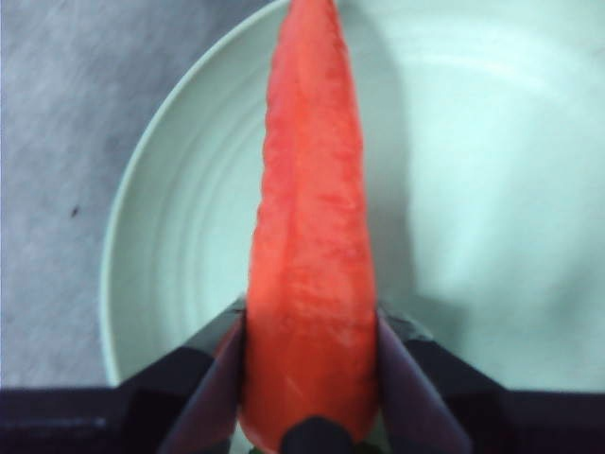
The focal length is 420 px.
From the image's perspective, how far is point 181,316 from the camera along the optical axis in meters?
0.16

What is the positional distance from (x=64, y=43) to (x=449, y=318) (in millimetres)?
228

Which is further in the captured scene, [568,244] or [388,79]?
[388,79]

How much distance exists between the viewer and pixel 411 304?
0.458 ft

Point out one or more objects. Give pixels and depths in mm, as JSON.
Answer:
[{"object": "carrot", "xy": [311, 237], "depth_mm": 112}, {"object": "plate", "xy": [472, 189], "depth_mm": 143}]

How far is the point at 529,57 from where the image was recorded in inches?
5.80

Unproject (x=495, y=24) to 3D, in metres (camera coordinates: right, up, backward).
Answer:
(0.067, 0.072, -0.154)

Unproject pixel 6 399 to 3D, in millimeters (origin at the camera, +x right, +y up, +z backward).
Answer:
(-40, -23, -56)

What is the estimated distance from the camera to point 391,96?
0.523ft

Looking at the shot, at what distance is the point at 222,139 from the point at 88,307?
0.09 metres

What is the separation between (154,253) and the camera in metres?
0.16

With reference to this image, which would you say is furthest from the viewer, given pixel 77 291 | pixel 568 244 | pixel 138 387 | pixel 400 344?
pixel 77 291

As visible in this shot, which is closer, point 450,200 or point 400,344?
point 400,344

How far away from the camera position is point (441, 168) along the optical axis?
147 millimetres

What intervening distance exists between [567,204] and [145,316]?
0.473ft

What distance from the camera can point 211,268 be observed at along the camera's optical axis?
16.7 centimetres

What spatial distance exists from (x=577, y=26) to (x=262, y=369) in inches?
5.87

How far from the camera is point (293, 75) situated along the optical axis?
0.13 m
